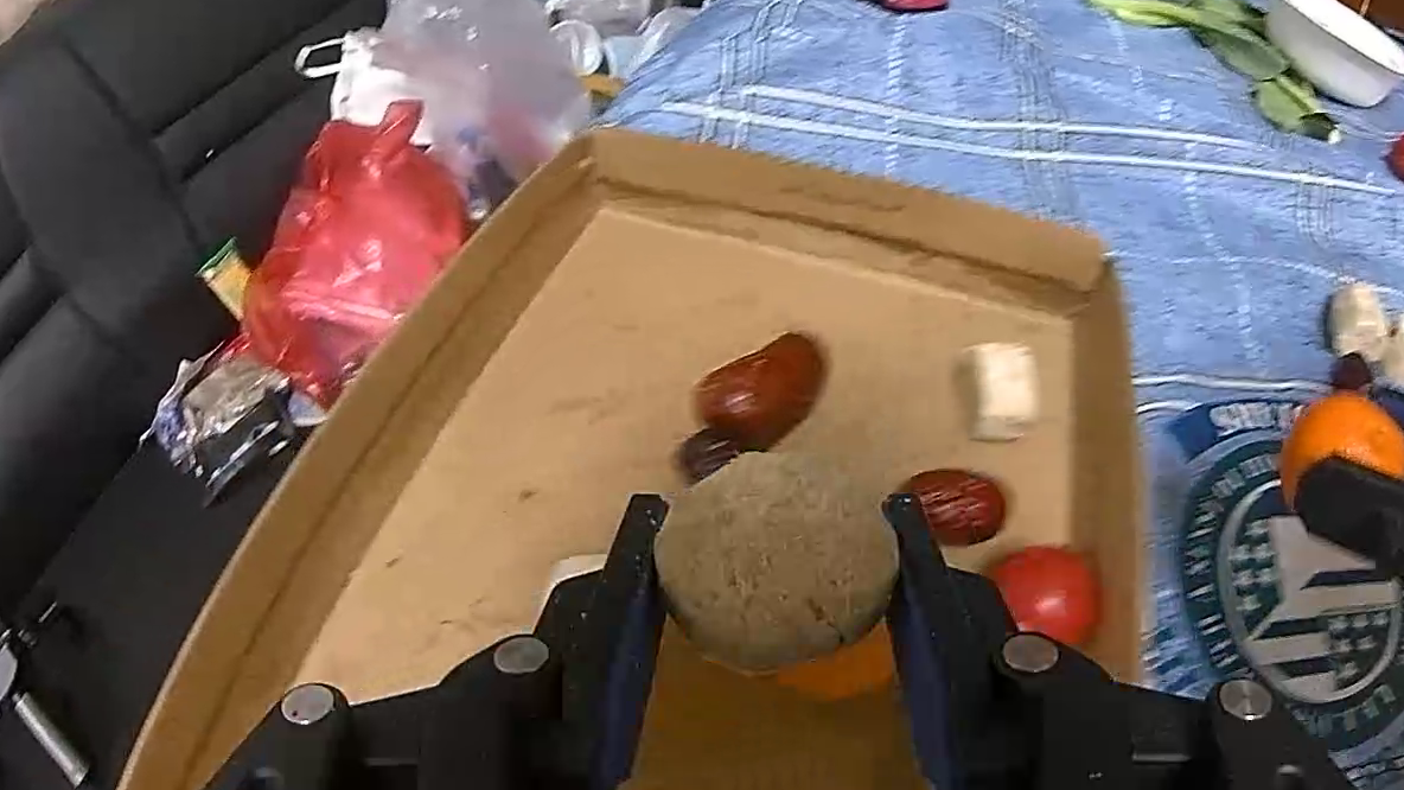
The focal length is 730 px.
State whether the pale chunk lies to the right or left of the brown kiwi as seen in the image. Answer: right
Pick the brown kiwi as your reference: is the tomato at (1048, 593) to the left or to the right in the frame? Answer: right
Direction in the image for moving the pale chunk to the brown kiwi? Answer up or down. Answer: down
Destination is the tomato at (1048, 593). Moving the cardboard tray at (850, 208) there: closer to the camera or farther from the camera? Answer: closer
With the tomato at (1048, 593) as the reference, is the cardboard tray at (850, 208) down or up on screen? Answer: up
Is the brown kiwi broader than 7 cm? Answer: no
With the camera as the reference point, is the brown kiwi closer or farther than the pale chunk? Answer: closer
